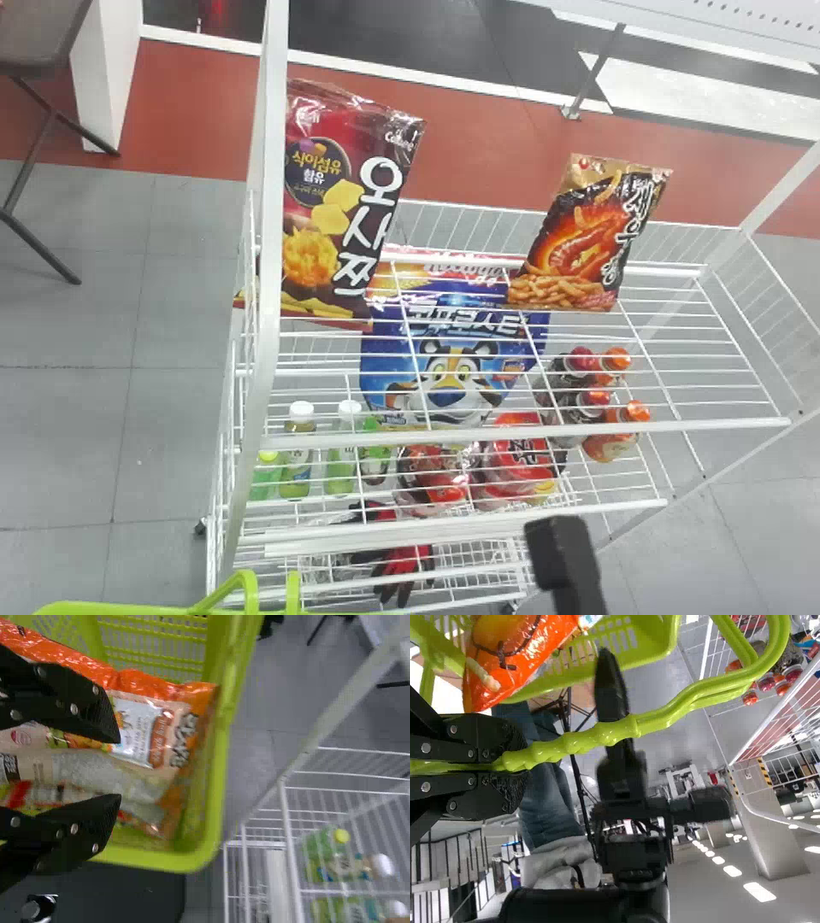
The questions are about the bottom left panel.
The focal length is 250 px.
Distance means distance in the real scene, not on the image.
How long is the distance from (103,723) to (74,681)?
1.18 inches

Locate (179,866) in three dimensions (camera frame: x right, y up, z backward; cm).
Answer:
(-2.1, -7.2, -18.2)

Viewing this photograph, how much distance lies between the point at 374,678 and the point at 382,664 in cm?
1.7

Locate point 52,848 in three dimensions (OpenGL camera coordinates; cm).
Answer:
(-7.3, -3.8, -11.8)

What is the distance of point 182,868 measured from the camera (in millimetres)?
182

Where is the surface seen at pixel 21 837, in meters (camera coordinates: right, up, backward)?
(-0.079, -0.030, -0.106)

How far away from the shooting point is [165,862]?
0.596ft

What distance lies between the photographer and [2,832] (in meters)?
0.101

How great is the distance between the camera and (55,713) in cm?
12.6

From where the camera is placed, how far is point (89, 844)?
0.453ft

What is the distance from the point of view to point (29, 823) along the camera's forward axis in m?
0.106

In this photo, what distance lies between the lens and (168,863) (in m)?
0.182

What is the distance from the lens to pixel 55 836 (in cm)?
11.9

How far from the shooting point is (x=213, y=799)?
212 millimetres
